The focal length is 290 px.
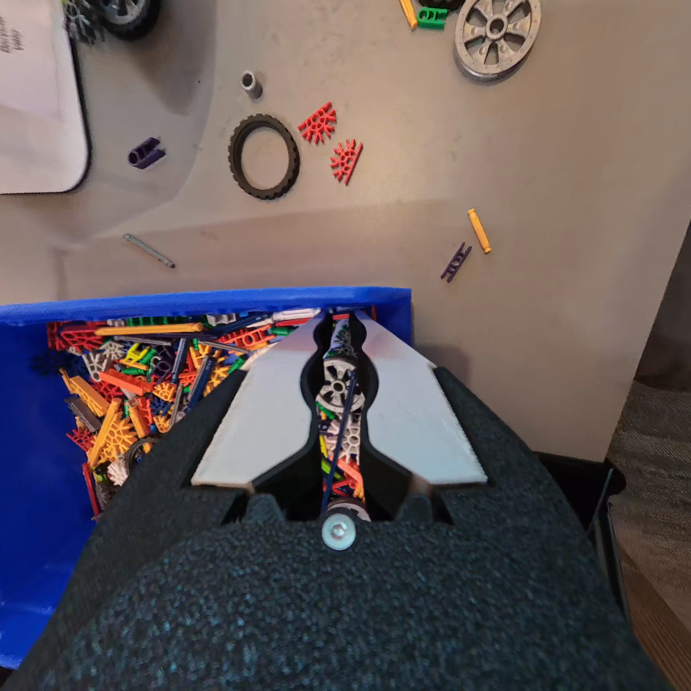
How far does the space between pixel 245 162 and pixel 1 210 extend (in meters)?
0.205

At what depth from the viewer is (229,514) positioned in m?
0.058

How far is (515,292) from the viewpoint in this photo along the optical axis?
0.570 feet

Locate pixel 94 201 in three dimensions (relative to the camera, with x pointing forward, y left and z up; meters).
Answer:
(0.208, 0.179, 0.103)

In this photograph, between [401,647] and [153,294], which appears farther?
[153,294]

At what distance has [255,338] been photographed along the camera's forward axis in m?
0.202

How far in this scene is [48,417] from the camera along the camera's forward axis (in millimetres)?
233

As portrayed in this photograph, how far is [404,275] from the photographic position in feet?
0.600

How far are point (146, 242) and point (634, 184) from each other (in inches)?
11.68

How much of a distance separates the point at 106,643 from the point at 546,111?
9.39 inches

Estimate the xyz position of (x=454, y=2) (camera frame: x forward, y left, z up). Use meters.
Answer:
(0.143, -0.054, 0.168)

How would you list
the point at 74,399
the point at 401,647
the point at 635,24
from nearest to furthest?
the point at 401,647, the point at 635,24, the point at 74,399

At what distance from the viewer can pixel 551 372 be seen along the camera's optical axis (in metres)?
0.181

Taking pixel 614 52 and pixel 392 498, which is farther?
pixel 614 52

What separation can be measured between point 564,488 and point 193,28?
0.362 meters

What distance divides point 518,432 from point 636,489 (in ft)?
3.632

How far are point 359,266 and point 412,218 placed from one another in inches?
1.66

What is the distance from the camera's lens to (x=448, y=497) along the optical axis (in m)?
0.061

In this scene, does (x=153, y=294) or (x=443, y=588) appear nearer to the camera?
(x=443, y=588)

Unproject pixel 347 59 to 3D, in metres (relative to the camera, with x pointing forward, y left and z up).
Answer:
(0.161, -0.001, 0.158)

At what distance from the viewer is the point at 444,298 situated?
0.182 m

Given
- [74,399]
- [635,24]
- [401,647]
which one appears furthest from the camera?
[74,399]

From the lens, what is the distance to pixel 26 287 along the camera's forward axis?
236 mm
